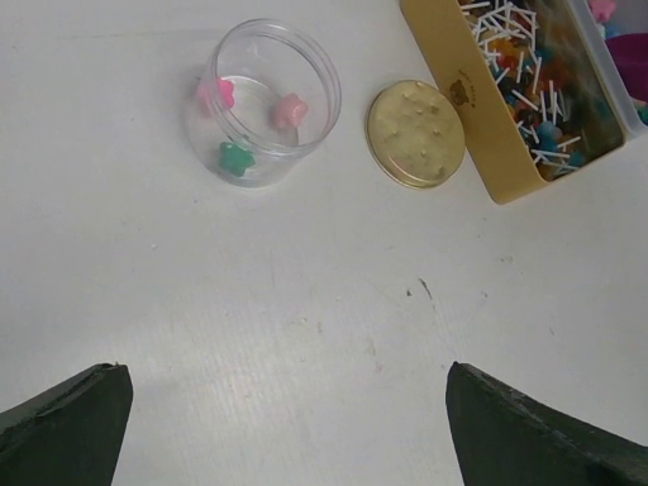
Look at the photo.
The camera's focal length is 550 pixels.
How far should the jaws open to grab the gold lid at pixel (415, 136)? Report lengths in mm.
82 mm
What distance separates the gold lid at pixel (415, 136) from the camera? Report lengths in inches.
16.3 in
